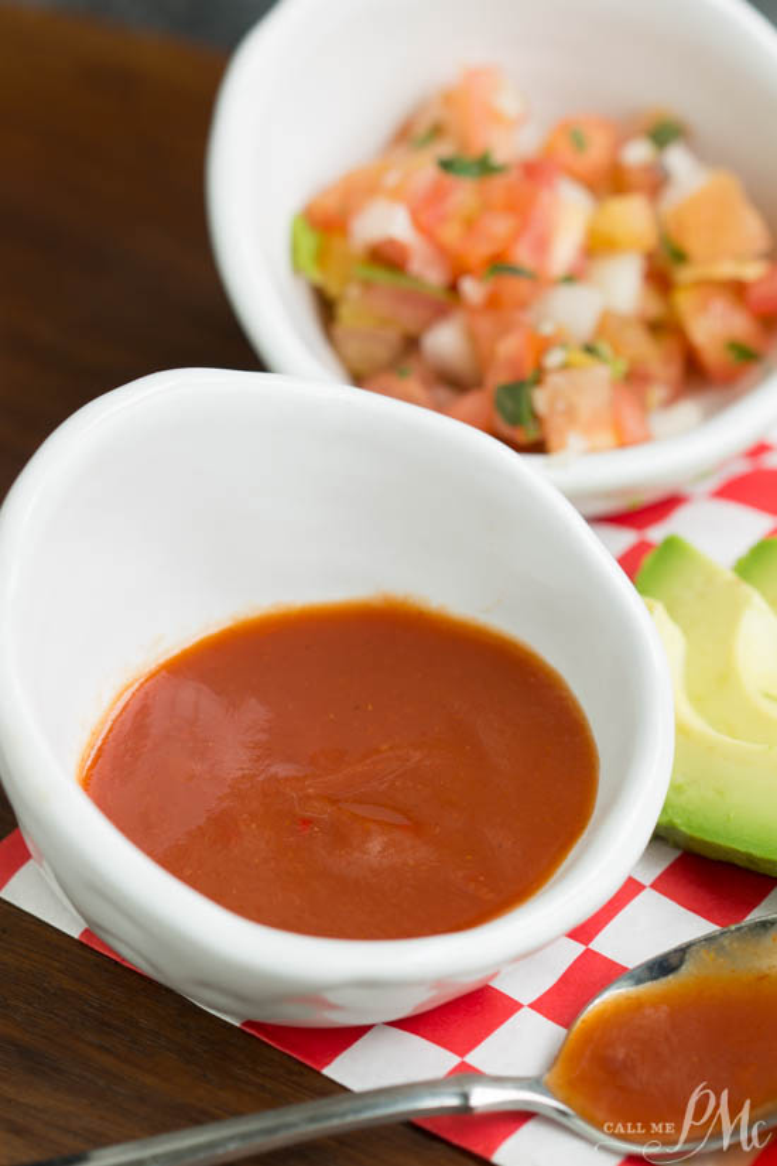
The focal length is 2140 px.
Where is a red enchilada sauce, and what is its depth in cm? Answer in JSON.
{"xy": [353, 769], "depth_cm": 32.5}
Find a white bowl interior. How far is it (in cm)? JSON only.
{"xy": [298, 543], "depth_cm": 35.5}
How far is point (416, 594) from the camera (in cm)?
35.3
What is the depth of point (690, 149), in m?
0.475
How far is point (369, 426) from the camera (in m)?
0.344
